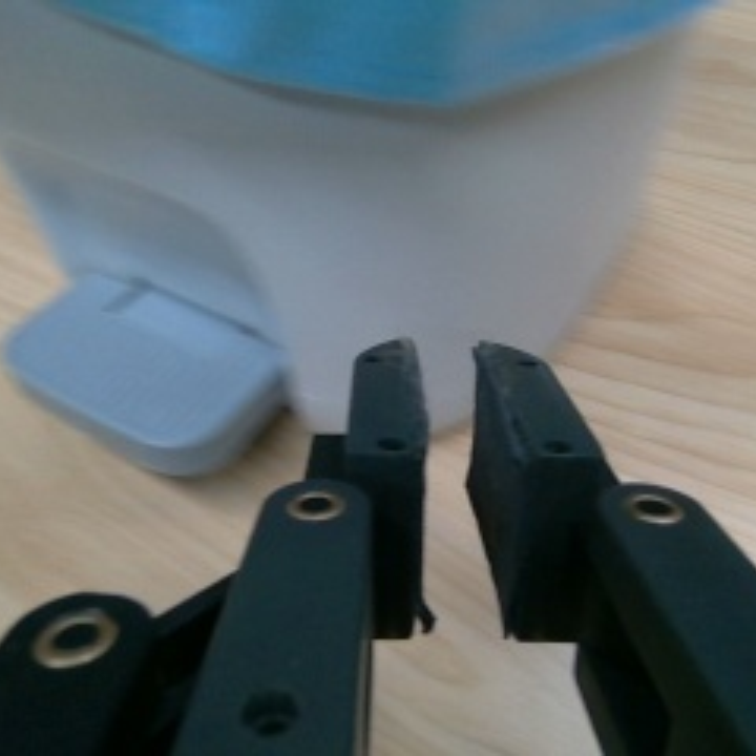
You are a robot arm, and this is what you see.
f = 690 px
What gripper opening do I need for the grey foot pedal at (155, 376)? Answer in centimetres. I'd say 3.9cm.
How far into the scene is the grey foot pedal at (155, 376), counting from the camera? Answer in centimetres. The camera is 15.7cm from the grey foot pedal at (155, 376).
